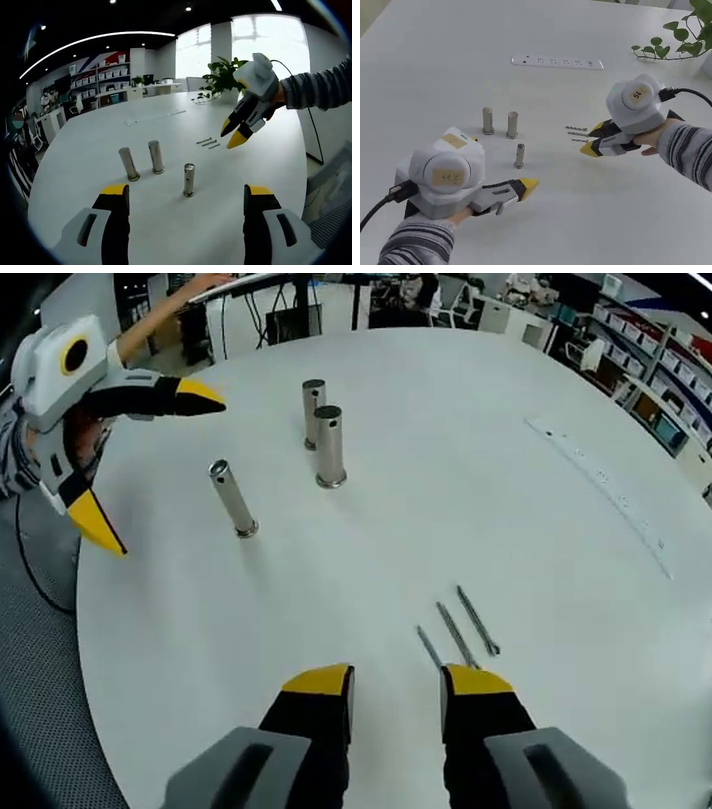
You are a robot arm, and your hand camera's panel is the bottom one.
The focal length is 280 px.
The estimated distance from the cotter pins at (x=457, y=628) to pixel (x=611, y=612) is 15.5 centimeters.
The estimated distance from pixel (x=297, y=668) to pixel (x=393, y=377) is 37.1 centimeters.
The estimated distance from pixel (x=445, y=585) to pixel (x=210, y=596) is 15.9 centimeters.
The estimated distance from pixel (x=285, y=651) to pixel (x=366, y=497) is 12.6 centimeters.
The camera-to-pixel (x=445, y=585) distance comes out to 17.4 centimeters.
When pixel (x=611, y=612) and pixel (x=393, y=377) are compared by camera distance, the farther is pixel (x=393, y=377).
